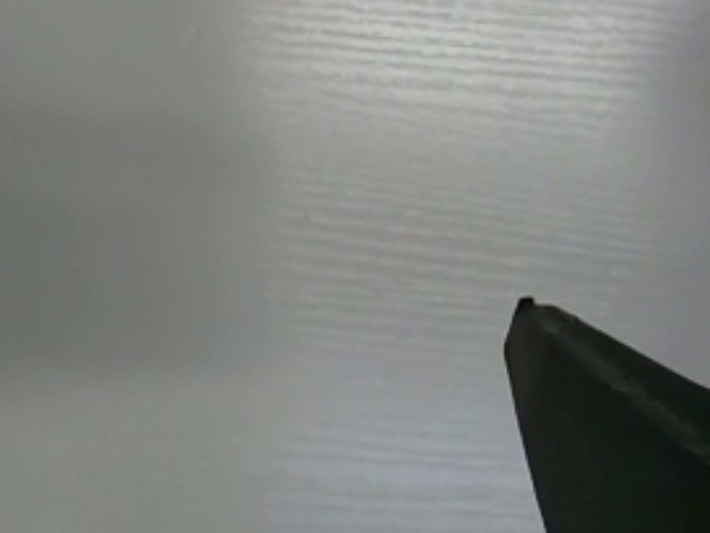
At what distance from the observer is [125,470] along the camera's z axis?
27.1 cm

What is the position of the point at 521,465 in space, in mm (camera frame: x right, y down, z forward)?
(45, 55, 296)

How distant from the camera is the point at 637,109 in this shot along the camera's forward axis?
0.273 metres

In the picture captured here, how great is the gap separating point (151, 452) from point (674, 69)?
16.8 cm

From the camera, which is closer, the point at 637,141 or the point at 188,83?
the point at 188,83

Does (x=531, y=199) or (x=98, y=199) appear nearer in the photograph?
(x=98, y=199)

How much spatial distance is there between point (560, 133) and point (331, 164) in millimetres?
60

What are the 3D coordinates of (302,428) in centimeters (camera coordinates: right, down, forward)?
(-1.5, 4.3, 27.8)

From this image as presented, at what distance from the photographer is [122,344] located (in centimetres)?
26.1

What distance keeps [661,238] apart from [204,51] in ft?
0.432

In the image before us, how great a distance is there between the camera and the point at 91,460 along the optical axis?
26.8 cm

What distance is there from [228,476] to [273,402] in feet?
0.078

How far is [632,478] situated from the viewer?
106mm

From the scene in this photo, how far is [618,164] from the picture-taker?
10.89 inches

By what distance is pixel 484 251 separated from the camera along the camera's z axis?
0.275 metres

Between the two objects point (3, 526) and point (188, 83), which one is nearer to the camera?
point (188, 83)

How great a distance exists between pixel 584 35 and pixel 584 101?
0.055 feet

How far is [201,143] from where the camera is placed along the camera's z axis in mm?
251

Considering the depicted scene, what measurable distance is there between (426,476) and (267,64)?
0.121m

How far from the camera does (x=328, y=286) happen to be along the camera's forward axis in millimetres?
269

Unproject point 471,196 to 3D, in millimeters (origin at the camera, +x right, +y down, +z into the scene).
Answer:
(29, -18, 270)
